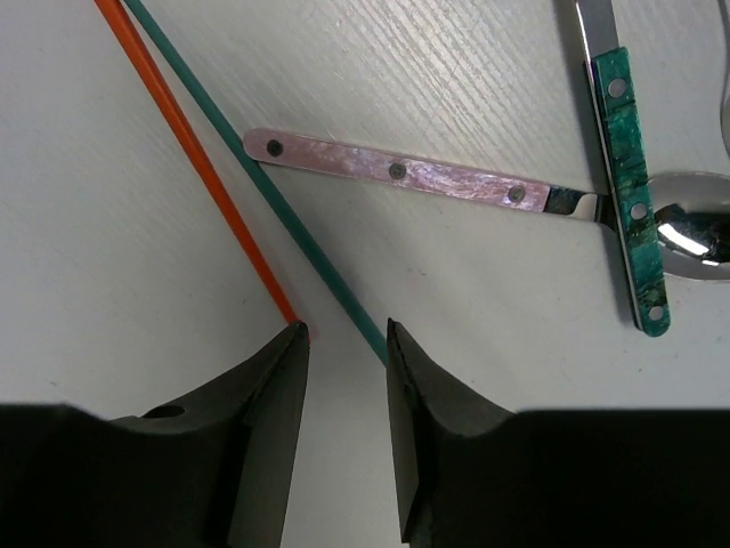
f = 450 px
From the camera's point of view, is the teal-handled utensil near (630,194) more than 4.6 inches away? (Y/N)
Y
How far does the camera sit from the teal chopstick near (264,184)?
17.6 centimetres
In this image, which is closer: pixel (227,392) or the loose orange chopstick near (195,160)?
Pixel (227,392)
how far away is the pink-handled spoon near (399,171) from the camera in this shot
17.4 centimetres
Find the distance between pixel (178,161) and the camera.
17.3 centimetres
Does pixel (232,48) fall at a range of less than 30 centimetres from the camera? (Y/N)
Y
